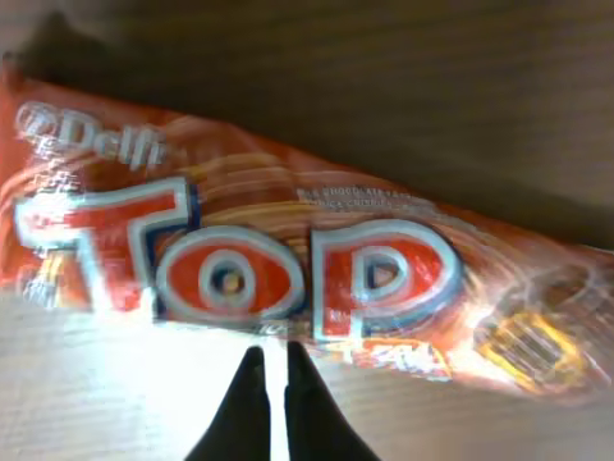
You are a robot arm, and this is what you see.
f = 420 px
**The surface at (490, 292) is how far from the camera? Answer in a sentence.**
The surface at (490, 292) sits about 10.3 centimeters away.

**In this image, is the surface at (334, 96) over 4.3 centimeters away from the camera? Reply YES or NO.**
YES.

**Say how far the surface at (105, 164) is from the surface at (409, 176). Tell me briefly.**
Roughly 7.1 centimeters.

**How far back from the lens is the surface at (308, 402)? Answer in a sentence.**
Its depth is about 6.9 centimeters.

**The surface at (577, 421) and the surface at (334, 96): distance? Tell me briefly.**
Roughly 14.5 centimeters in a straight line.

